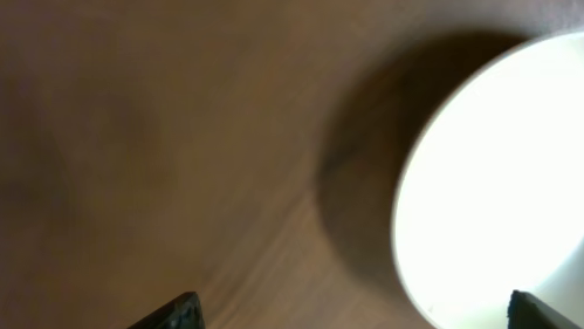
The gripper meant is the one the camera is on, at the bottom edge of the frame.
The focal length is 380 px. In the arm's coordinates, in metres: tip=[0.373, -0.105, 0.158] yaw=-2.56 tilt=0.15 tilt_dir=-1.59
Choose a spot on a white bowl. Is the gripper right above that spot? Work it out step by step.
White bowl: at (560, 197)
Where the gripper would land: (327, 151)
Gap right in the picture ≈ 0.173 m
Gap up in the picture ≈ -0.037 m
Picture right, in the arm's axes = (cos(yaw), sin(yaw)) = (cos(-2.56), sin(-2.56)) = (-0.836, -0.549)
Picture up, in the arm's axes = (-sin(yaw), cos(yaw)) = (0.549, -0.836)
Move = gap right · picture right + gap up · picture up = 0.173 · (-0.836, -0.549) + (-0.037) · (0.549, -0.836) = (-0.165, -0.064) m
New position = tip + move = (0.373, -0.105) + (-0.165, -0.064) = (0.208, -0.169) m
Distance to move = √((-0.165)² + (-0.064)²) = 0.177 m
Lined up (within 0.02 m)? 0.177 ≥ 0.02, so no
